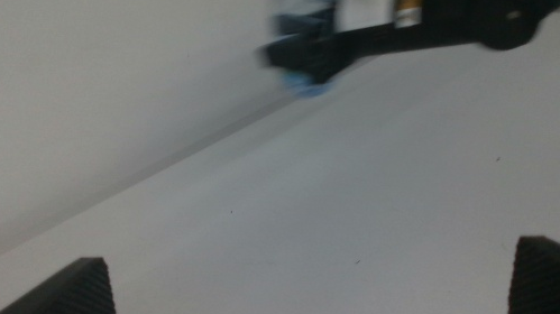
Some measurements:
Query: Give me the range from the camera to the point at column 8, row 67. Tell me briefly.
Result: The depth is 56.6 cm.
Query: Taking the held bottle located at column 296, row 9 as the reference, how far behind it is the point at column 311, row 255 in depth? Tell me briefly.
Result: By about 7.1 cm.
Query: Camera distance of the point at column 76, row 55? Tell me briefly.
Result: It's about 60.6 cm away.
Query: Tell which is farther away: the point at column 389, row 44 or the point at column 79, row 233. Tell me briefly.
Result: The point at column 79, row 233, it's more distant.
